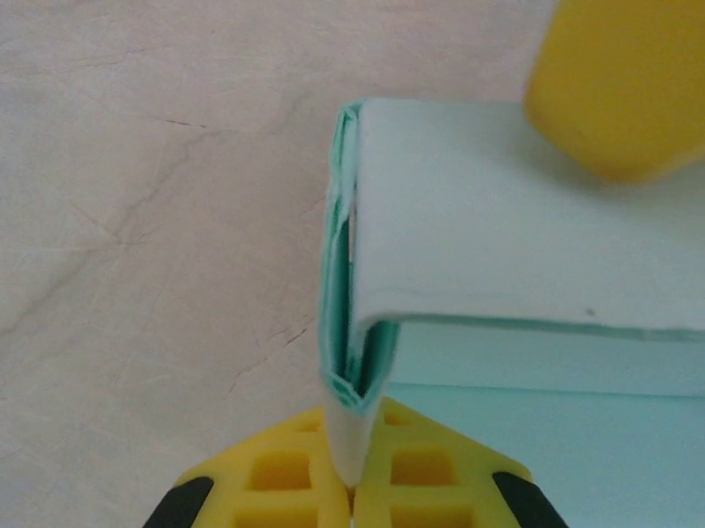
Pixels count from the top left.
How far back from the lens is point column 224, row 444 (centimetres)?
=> 12.2
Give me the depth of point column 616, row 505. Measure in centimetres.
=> 13.3
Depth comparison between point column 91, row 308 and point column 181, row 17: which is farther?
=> point column 181, row 17
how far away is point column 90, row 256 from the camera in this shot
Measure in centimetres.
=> 14.6
